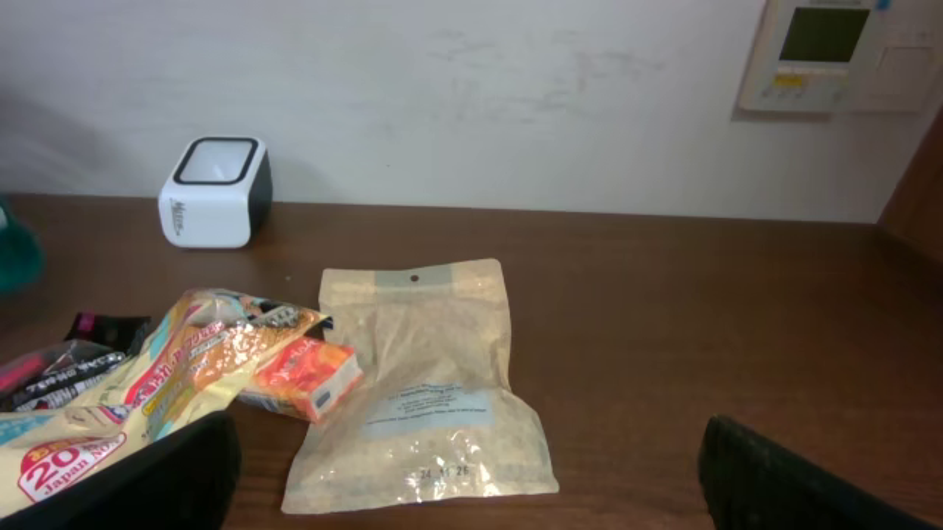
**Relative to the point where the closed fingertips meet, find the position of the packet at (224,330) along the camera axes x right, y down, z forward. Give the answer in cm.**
(-15.4, 0.8, 20.7)

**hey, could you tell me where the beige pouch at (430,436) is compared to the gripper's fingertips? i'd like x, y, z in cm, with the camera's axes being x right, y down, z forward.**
(-2.0, 6.1, 16.9)

